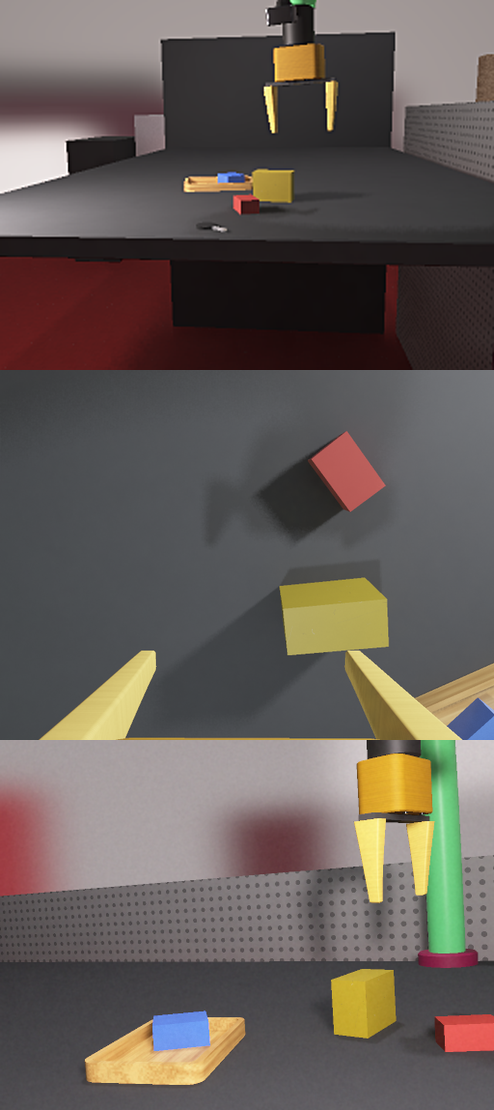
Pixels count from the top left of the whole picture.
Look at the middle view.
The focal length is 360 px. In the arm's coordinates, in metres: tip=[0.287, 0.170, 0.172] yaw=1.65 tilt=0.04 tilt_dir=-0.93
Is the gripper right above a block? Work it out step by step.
Block: pixel (333, 617)
Where the gripper would land: (255, 585)
Offset right in the picture ≈ 0.052 m
Offset up in the picture ≈ -0.006 m
Picture right, in the arm's axes = (cos(yaw), sin(yaw)) = (cos(1.65), sin(1.65)) = (-0.079, 0.997)
Picture up, in the arm's axes = (-sin(yaw), cos(yaw)) = (-0.997, -0.079)
Move = offset right * picture right + offset up * picture up = 0.052 * (-0.079, 0.997) + (-0.006) * (-0.997, -0.079) = (0.002, 0.052) m
Target = tip + move = (0.287, 0.170) + (0.002, 0.052) = (0.289, 0.222) m
Length of the move = sqrt(0.002^2 + 0.052^2) = 0.052 m
Lined up (within 0.02 m)? 0.052 >= 0.02, so no
